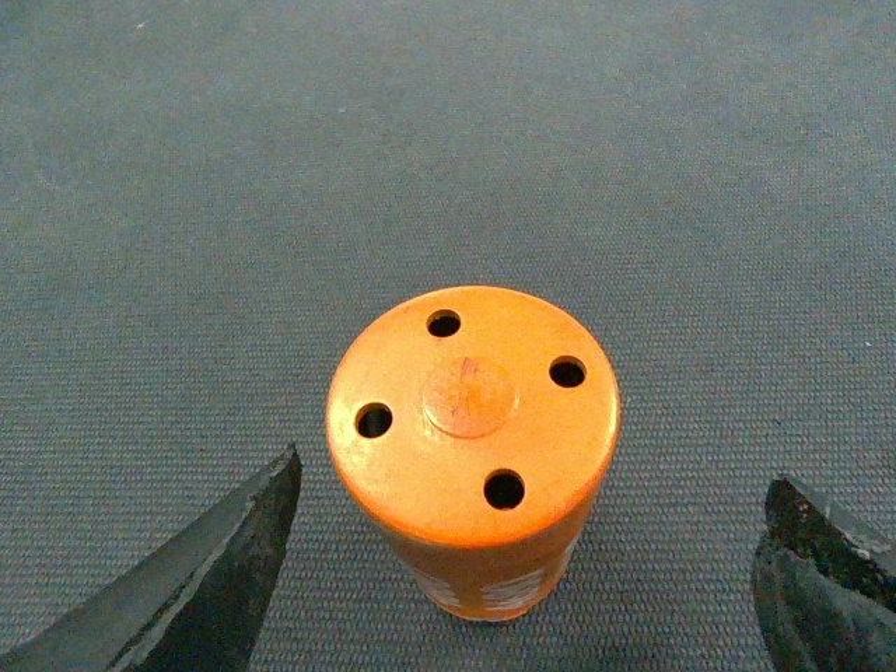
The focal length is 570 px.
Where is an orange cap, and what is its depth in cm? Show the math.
Pixel: (472, 420)
Edge pixels: (377, 521), (601, 352)
Apparent size = √((601 − 377)² + (521 − 352)²) = 281 px
Actual size ≈ 4.1 cm
Distance = focal length × actual size ÷ apparent size = 570 × 4.1 ÷ 281 = 8.3 cm
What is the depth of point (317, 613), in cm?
14.7
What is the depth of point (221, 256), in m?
0.227
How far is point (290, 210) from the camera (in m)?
0.240
